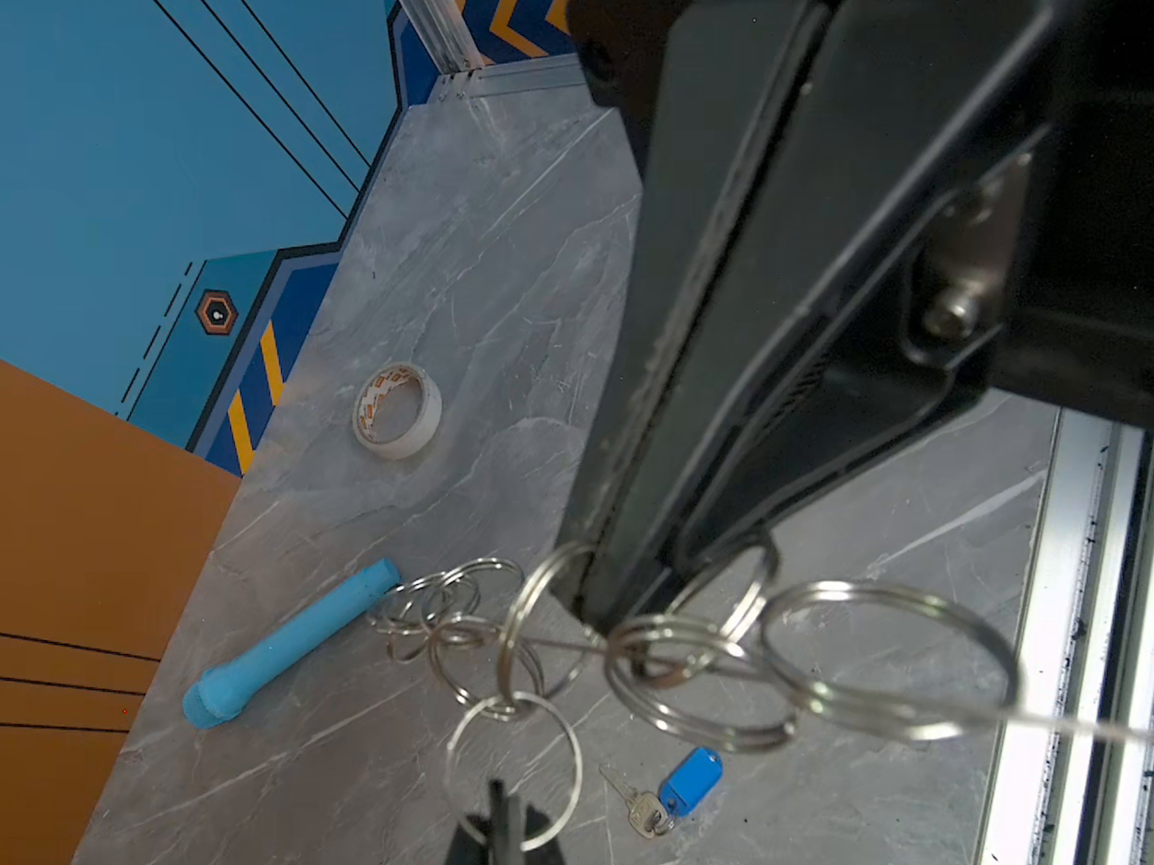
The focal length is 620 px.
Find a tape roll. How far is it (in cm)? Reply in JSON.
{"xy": [394, 377], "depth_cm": 64.4}
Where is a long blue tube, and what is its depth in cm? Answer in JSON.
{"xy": [223, 692], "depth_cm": 56.5}
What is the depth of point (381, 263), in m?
0.734
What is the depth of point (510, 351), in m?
0.604
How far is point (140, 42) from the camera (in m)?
0.549
